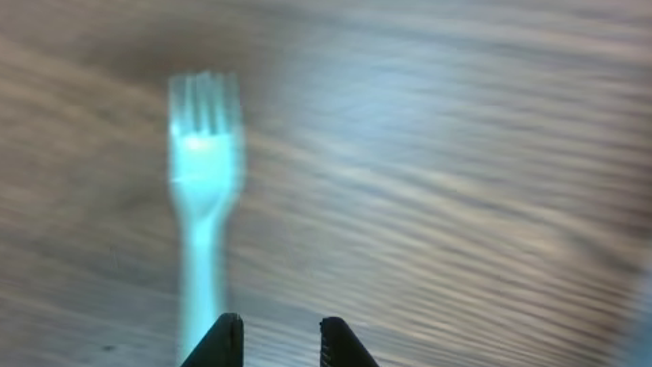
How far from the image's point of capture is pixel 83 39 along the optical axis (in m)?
0.16

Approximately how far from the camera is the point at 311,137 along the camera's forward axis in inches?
7.08

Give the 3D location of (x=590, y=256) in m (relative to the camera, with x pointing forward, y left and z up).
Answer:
(0.207, -0.117, -0.033)

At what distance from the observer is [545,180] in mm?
199

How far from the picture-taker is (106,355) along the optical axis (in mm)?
179

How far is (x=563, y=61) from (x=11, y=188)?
9.14 inches

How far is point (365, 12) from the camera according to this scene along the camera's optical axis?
17.6 cm

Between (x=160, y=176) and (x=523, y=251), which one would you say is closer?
(x=160, y=176)

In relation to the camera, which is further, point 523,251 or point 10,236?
point 523,251

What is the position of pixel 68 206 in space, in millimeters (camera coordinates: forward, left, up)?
(168, 104, -9)

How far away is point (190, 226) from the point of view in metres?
0.18

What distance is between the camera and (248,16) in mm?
169

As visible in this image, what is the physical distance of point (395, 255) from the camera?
192 millimetres

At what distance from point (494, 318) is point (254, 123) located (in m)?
0.14

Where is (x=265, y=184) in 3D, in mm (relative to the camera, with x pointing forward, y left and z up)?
(179, 25, -1)

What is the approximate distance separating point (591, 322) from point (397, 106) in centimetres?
13.5

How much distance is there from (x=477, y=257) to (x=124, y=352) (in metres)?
0.16

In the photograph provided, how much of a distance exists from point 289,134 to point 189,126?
0.04 meters

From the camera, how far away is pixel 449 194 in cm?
19.2

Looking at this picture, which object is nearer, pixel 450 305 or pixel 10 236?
pixel 10 236

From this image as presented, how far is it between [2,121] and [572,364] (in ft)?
0.88
